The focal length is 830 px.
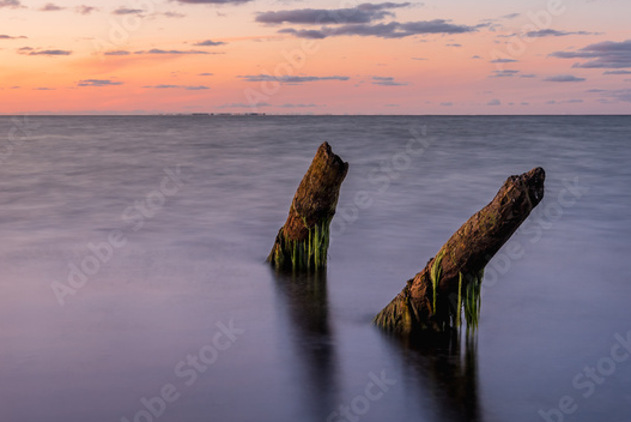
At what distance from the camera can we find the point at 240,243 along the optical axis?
19857 millimetres

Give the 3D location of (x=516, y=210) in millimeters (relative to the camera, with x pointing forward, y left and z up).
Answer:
(10431, -2427, 1)

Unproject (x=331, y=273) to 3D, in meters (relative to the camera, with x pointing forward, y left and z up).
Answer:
(16.02, -0.28, -1.21)

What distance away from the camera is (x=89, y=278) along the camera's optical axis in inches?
602

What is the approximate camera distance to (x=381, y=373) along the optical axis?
10171 millimetres

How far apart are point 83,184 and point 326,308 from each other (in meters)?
24.7

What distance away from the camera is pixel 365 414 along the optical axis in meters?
9.00

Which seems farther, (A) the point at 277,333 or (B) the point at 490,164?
(B) the point at 490,164

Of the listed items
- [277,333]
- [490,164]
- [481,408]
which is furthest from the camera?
[490,164]

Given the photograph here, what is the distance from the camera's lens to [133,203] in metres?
28.3

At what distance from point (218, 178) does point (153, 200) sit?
33.9 ft

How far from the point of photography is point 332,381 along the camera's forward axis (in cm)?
994

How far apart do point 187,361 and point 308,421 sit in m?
2.41

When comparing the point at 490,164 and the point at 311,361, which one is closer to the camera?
the point at 311,361

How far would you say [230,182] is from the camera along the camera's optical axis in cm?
3672

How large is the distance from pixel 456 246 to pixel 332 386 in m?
2.51

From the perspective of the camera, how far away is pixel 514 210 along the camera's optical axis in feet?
34.2

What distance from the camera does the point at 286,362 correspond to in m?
10.6

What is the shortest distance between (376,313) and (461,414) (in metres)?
4.19

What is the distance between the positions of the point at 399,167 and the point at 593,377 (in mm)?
40003

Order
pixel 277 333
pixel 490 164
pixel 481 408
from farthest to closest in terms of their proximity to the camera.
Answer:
pixel 490 164, pixel 277 333, pixel 481 408

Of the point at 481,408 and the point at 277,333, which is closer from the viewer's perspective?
the point at 481,408

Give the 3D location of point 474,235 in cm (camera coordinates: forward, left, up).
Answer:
(1063, -197, -31)
